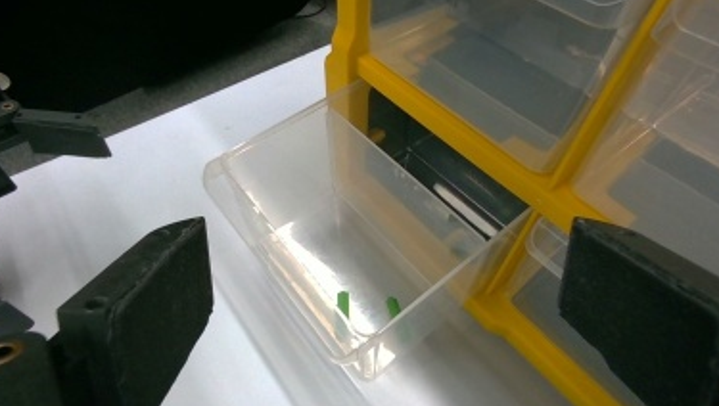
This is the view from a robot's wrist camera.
point (585, 117) camera distance: 5.7 inches
point (413, 96) depth: 8.2 inches
distance camera to point (541, 20): 5.6 inches
